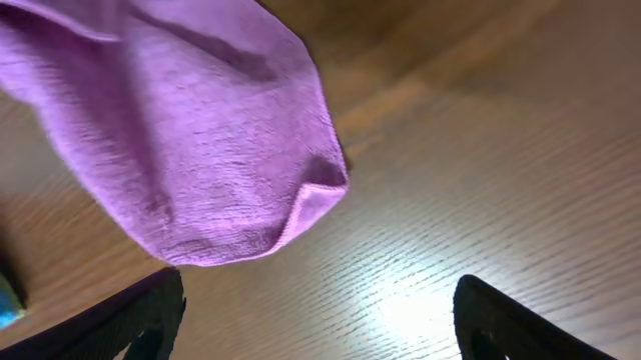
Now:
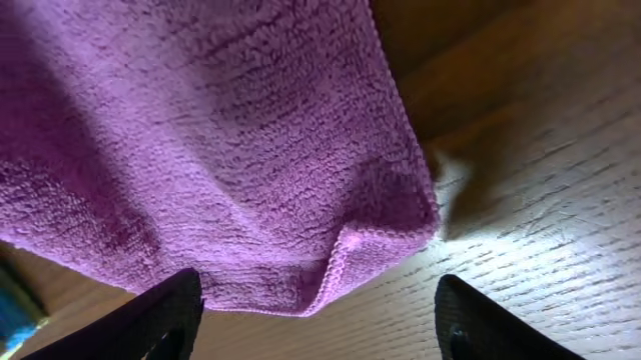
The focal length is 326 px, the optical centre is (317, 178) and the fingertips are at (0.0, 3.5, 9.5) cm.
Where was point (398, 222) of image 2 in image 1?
[329, 182]
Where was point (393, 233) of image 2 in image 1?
[326, 187]
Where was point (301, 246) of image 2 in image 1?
[276, 207]
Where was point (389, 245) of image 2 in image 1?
[324, 195]
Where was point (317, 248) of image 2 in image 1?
[285, 209]
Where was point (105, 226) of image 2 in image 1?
[148, 194]
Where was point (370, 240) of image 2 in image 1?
[315, 191]
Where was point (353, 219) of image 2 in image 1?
[307, 181]
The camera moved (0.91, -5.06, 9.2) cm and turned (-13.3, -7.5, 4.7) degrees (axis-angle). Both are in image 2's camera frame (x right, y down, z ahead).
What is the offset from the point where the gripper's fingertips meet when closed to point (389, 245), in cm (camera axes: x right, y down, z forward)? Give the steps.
In image 1: (324, 195)
Lens distortion: small
Without the rotation = (324, 195) rotated by (13.3, 7.5, -4.7) degrees = (366, 116)
Disparity in y = 116 - 245 = -129 px
Pixels from centre = 116 - 178 = -62 px
Depth = (focal length * move down - pixels from centre * move ahead) / disparity = (326 * (-5.06) - (-62) * 9.2) / (-129) = (-1649.56 - (-570.4)) / (-129) = -1079.16 / (-129) = 8.4 cm
Right of the camera = (x - centre x) * depth / focal length = (389 - 317) * 8.4 / 326 = 1.9 cm
Down from the camera = (y - centre y) * depth / focal length = (245 - 178) * 8.4 / 326 = 1.7 cm
From the fingertips = (right, down, depth) - fingertips = (1.9, 1.7, 8.4) - (0.0, 3.5, 9.5) = (1.9, -1.8, -1.1) cm
If I closed now, would that point be between the fingertips? no
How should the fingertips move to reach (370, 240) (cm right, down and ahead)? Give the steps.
In image 1: (315, 191)
Lens distortion: small
Without the rotation = (315, 191) rotated by (13.3, 7.5, -4.7) degrees = (356, 113)
Disparity in y = 113 - 240 = -127 px
Pixels from centre = 113 - 178 = -65 px
Depth = (focal length * move down - pixels from centre * move ahead) / disparity = (326 * (-5.06) - (-65) * 9.2) / (-127) = (-1649.56 - (-598)) / (-127) = -1051.56 / (-127) = 8.3 cm
Right of the camera = (x - centre x) * depth / focal length = (370 - 317) * 8.3 / 326 = 1.3 cm
Down from the camera = (y - centre y) * depth / focal length = (240 - 178) * 8.3 / 326 = 1.6 cm
From the fingertips = (right, down, depth) - fingertips = (1.3, 1.6, 8.3) - (0.0, 3.5, 9.5) = (1.3, -1.9, -1.2) cm
If I closed now, would that point be between the fingertips? no
